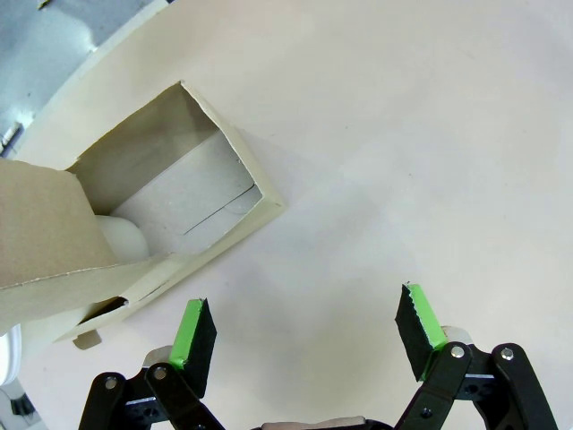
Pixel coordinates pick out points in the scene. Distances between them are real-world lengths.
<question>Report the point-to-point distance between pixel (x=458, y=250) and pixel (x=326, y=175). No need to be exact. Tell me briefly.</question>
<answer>Straight line: 12 cm.</answer>
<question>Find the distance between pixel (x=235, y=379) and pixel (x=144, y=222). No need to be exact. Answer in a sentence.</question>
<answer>The distance is about 15 cm.</answer>
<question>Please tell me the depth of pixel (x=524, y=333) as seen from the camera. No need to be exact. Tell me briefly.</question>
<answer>Estimated at 21 cm.</answer>
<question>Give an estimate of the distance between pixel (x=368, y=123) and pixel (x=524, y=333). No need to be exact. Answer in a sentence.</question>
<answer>I get 22 cm.</answer>
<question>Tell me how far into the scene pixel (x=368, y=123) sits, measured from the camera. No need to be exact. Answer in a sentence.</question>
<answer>Pixel (x=368, y=123) sits about 24 cm away.</answer>
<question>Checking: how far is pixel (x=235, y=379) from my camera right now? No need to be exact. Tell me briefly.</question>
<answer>About 24 cm.</answer>
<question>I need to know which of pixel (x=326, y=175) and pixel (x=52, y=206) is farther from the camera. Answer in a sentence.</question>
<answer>Pixel (x=326, y=175) lies farther out.</answer>
